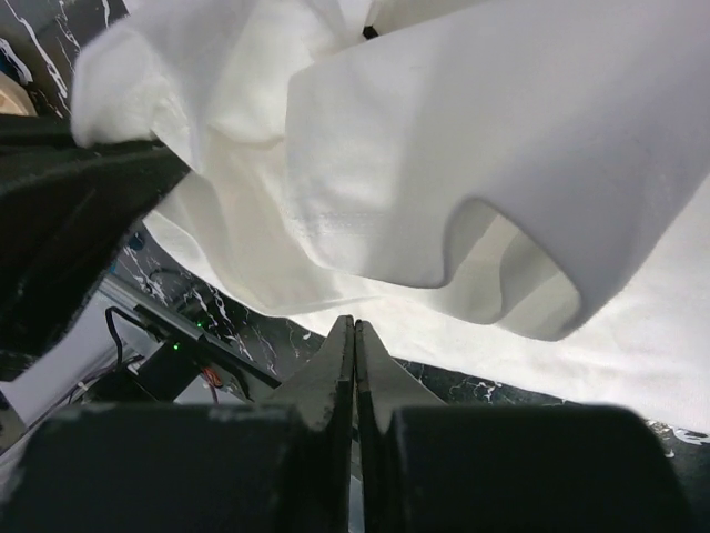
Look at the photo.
Subtracting the depth of point 376,380 from that of point 689,325 gives 4 centimeters.
The image puts point 508,285 at a depth of 13 centimeters.
From the viewpoint of this photo, point 245,42 is 14 centimeters away.
In the real scene, point 220,349 and point 350,267 are separated by 42 centimeters, point to point.
